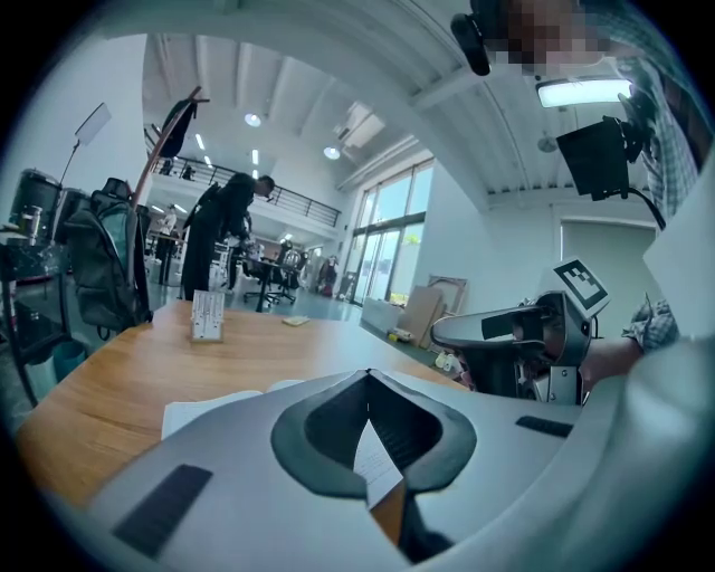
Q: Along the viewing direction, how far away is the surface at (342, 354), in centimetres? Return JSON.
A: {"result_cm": 58.6}
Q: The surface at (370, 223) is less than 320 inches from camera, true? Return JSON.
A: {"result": true}
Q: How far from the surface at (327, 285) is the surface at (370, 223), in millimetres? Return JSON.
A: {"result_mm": 2386}
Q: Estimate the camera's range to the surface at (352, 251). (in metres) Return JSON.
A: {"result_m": 5.586}
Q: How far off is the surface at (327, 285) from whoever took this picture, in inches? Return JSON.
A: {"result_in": 209.7}
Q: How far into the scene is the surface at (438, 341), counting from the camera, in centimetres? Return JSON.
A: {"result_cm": 15.4}
